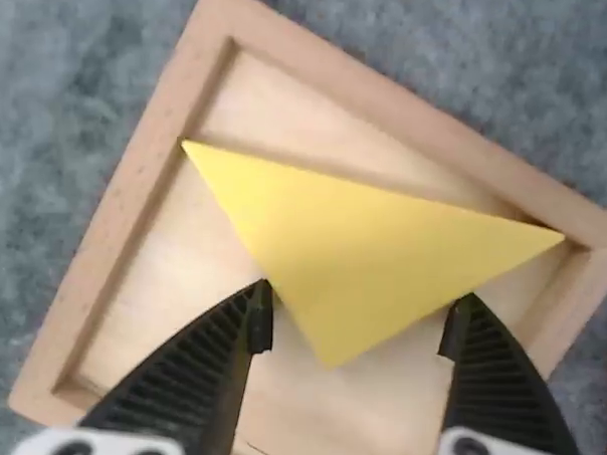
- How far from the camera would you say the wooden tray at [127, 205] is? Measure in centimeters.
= 12.1
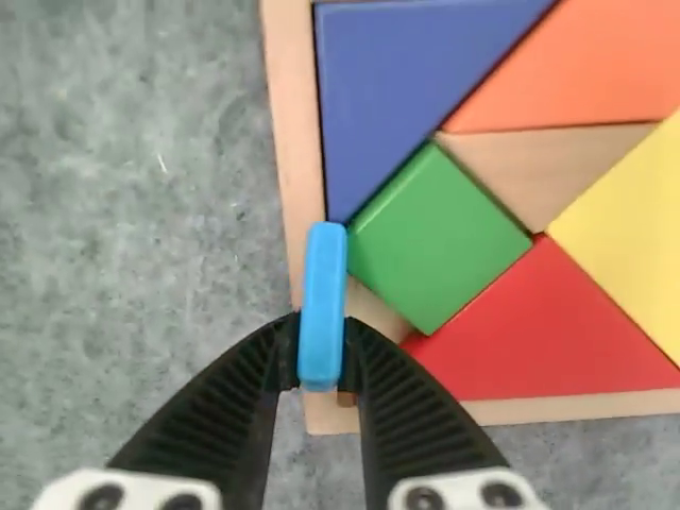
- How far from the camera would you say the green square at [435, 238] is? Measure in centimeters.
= 11.9
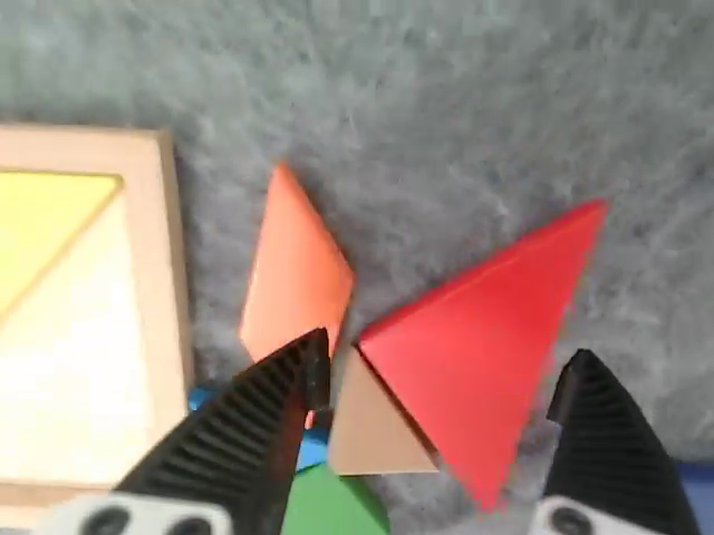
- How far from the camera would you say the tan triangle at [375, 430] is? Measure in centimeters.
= 14.8
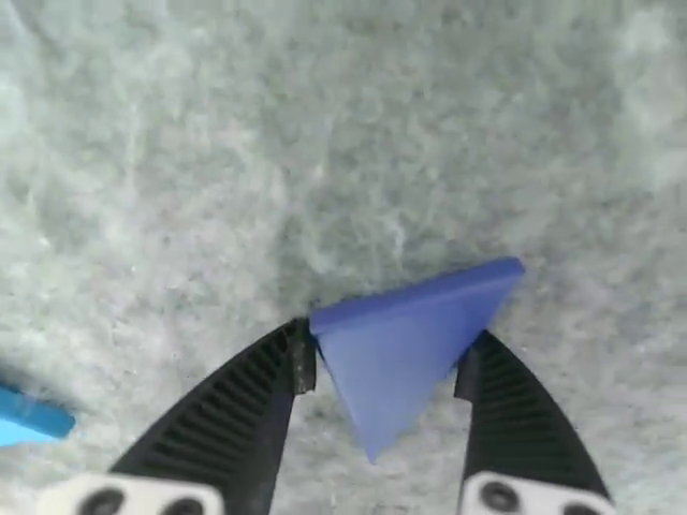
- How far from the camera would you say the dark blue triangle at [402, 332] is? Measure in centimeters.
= 10.9
